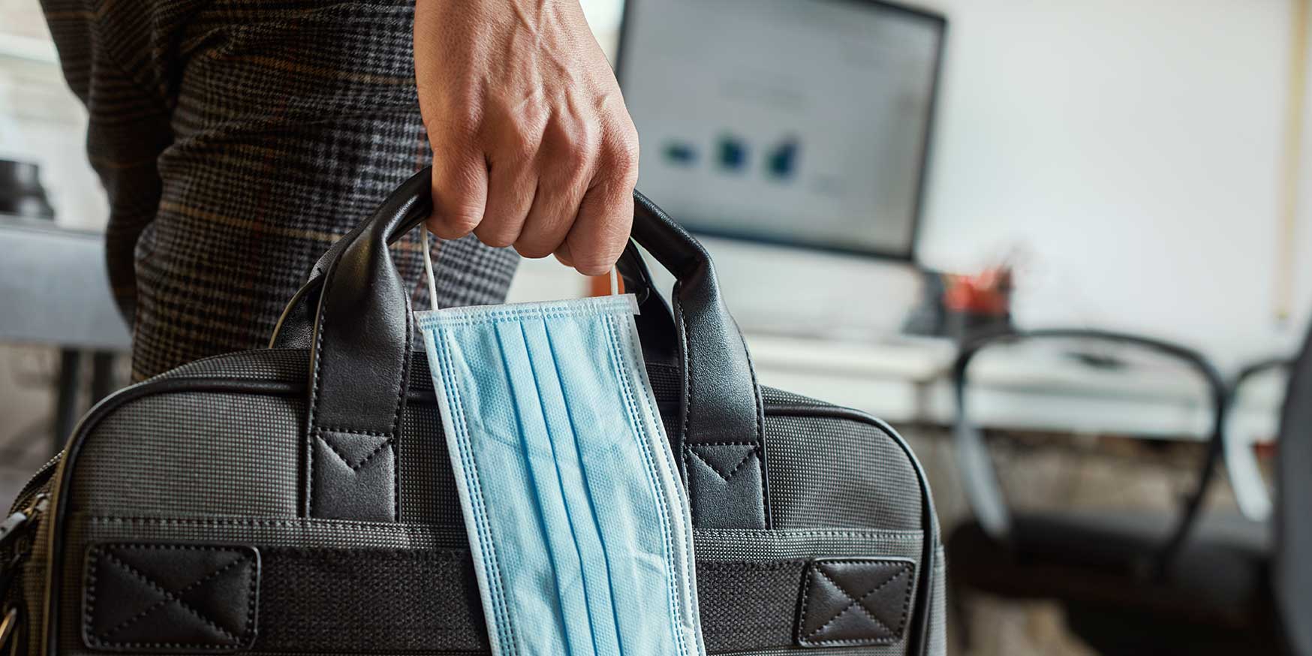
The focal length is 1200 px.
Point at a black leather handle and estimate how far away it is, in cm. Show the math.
Position in the image: (383, 341)
Endpoints: (285, 310), (753, 373)
Apparent span = √((753 − 285)² + (373 − 310)²) = 472 px
Physical span ≈ 20.1 cm
Distance = focal length × physical span / apparent span = 1200 × 20.1 / 472 = 51.1 cm
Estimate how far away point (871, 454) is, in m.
0.594
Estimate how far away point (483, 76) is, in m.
0.509
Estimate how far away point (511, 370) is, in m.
0.545
